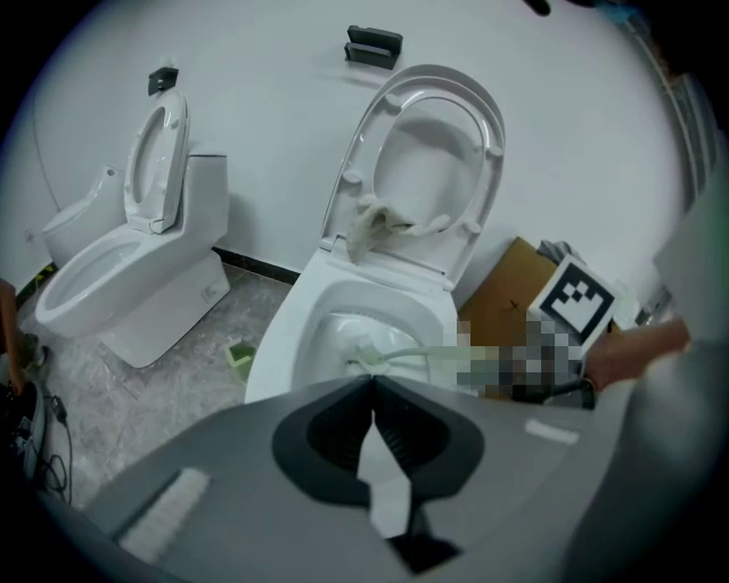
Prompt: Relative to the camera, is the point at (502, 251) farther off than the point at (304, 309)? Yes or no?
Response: Yes.

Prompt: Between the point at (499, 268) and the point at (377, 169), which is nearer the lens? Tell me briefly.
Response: The point at (377, 169).

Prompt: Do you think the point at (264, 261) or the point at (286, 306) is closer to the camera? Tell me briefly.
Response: The nearer one is the point at (286, 306).

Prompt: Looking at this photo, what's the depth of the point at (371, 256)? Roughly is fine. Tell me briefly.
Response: 0.41 m or so.

